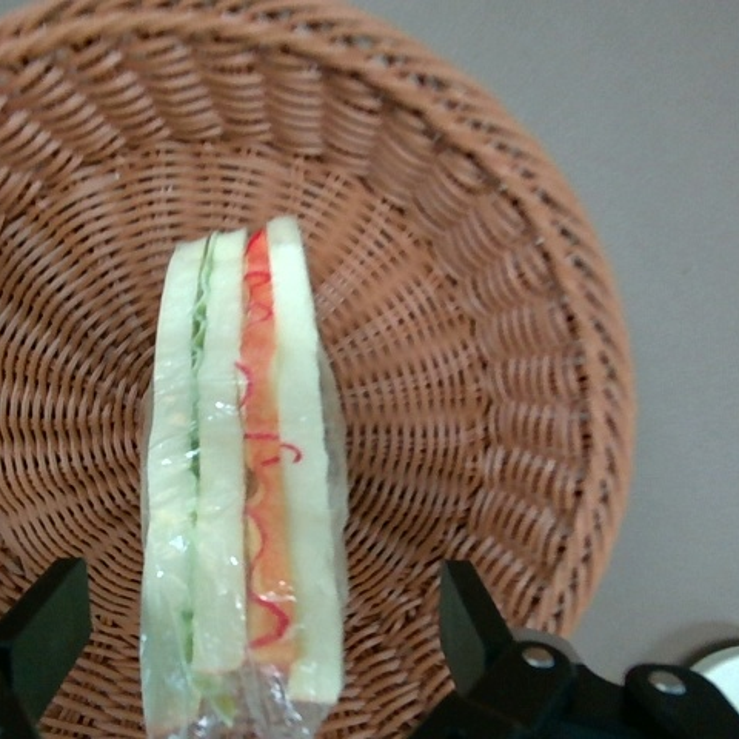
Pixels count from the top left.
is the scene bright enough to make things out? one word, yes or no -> Yes
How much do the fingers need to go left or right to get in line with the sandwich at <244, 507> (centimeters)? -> Left by 0.5 centimetres
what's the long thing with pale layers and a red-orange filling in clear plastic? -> It's a wrapped sandwich.
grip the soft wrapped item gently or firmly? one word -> Gently
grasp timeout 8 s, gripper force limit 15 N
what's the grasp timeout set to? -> 8 s
